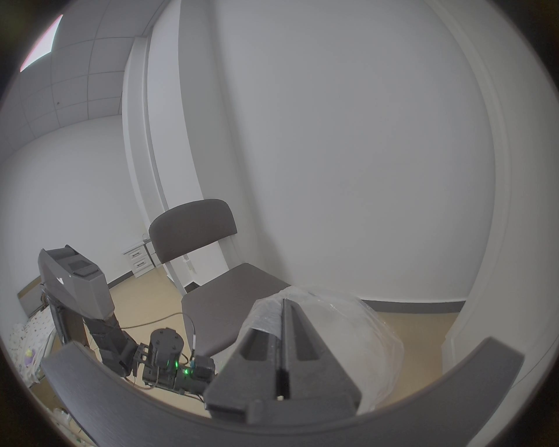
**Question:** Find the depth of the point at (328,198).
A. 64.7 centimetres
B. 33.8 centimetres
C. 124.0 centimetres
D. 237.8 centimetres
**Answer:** A

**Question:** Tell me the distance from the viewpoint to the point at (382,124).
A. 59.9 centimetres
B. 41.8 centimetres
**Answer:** B

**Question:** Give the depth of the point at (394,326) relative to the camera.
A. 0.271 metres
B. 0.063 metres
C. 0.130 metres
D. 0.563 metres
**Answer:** D

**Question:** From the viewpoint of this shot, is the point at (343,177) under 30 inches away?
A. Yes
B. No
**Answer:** A

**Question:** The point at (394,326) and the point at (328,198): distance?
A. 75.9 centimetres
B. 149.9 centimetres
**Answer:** A

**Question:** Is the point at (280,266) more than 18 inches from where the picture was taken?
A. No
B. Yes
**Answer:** B

